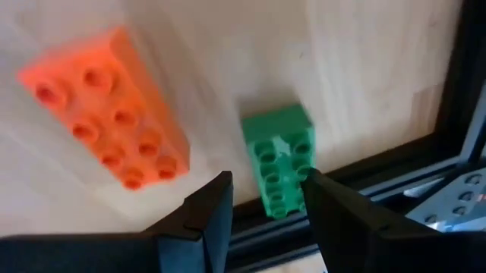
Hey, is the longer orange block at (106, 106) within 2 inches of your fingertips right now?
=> Nope
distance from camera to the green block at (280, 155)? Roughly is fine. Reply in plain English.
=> 4 inches from the camera.
